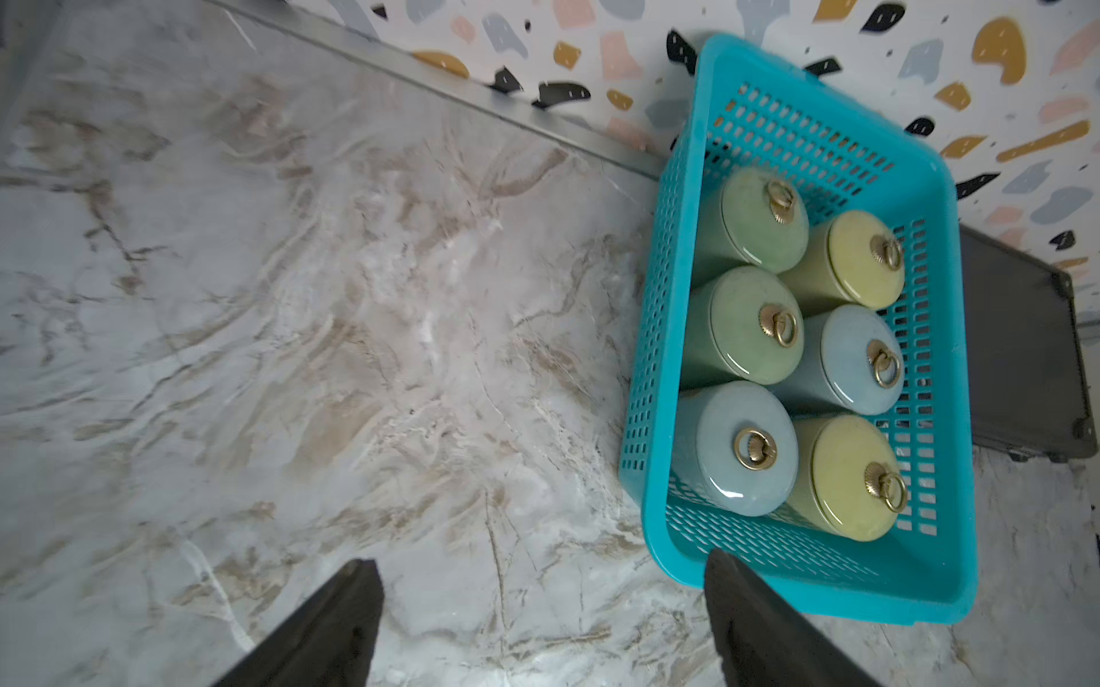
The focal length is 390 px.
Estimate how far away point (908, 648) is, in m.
0.37
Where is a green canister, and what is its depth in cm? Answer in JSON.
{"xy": [754, 225], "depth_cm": 27.5}
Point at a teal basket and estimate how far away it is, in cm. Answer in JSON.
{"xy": [769, 120], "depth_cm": 31.6}
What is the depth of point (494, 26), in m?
0.30
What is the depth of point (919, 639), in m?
0.38
